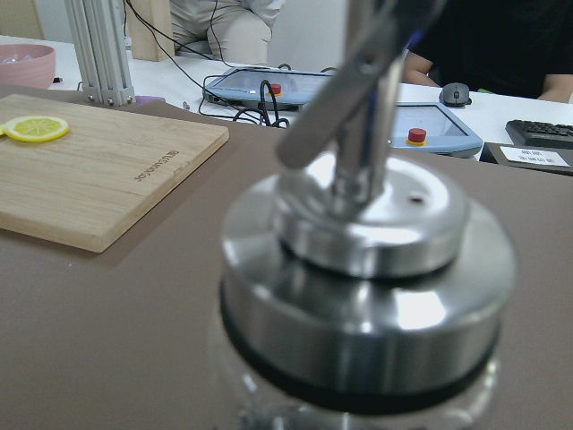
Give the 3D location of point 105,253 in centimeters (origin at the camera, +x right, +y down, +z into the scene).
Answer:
(-14.0, 3.0, 31.8)

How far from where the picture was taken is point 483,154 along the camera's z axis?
2.010ft

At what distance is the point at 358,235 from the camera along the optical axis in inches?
5.51

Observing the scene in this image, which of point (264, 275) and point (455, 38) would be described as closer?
point (264, 275)

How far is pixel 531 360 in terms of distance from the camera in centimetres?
24.8

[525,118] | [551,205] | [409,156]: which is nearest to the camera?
[551,205]

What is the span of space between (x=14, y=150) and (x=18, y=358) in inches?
10.79

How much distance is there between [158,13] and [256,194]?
1.227 m

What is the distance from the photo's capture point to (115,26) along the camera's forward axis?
534 millimetres

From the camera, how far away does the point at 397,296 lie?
5.49 inches

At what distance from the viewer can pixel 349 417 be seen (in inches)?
5.77

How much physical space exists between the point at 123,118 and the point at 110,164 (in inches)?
5.05

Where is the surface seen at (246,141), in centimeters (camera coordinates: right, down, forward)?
(-5.0, -8.7, 50.1)

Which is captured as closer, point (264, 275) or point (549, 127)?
point (264, 275)

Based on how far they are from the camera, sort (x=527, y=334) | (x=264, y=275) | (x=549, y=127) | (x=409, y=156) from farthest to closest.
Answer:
(x=549, y=127), (x=409, y=156), (x=527, y=334), (x=264, y=275)

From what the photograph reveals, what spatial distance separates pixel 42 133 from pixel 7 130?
0.119ft

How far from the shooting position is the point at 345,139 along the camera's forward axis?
14.3 cm

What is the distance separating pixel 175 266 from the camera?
308mm

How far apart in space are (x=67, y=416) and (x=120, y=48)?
0.484 meters

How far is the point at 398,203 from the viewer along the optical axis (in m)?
0.156

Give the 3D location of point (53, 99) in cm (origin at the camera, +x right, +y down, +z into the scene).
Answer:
(-31.8, -15.4, 56.0)

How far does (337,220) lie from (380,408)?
6.5 centimetres
